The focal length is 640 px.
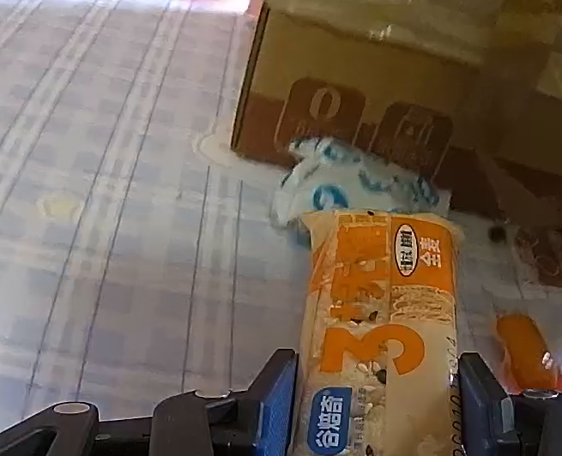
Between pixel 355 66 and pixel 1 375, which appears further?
pixel 355 66

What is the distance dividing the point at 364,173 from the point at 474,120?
6.1 cm

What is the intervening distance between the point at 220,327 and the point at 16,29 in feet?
0.827

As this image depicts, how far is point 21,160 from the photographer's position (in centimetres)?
27.4

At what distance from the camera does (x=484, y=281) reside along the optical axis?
0.936ft

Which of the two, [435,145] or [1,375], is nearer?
[1,375]

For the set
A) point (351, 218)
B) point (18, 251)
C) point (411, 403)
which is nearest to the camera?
point (411, 403)

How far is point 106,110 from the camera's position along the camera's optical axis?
0.319 metres

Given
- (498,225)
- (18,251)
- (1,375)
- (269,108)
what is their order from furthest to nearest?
(498,225) > (269,108) > (18,251) > (1,375)

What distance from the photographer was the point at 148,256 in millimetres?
250

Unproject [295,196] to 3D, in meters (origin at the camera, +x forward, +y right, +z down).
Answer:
(0.262, 0.006, -0.013)

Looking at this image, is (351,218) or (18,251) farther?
(18,251)

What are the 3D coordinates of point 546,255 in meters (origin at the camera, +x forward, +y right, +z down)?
(0.308, 0.135, 0.014)

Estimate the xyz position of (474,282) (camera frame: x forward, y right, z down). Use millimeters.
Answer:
(284, 88, 25)

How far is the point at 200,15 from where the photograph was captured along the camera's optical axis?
17.31 inches

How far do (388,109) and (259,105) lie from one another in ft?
0.195

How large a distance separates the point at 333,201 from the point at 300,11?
8.1cm

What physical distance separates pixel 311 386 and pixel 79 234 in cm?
14.8

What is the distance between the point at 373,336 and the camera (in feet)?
0.457

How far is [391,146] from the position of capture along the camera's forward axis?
0.979 feet

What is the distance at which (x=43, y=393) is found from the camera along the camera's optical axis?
0.193 m

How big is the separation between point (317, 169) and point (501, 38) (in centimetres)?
9.7

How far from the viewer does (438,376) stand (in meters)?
0.132
